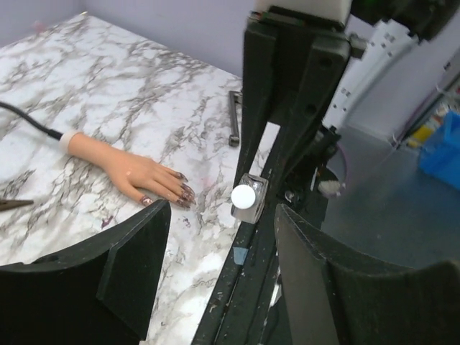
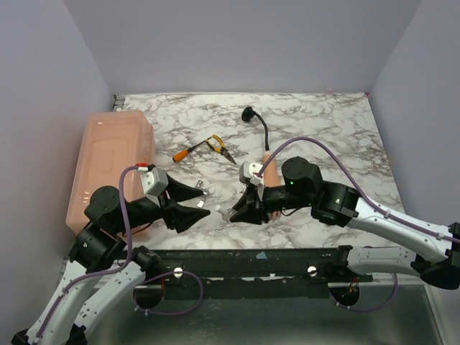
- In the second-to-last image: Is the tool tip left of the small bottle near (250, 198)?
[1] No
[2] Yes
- 2
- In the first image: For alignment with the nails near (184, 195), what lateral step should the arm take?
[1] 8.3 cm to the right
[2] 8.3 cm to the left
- 2
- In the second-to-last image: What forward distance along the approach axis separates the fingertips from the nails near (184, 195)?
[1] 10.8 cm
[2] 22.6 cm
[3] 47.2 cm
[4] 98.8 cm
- 2
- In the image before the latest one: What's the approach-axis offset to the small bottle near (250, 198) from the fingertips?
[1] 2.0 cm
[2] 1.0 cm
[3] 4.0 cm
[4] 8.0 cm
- 1
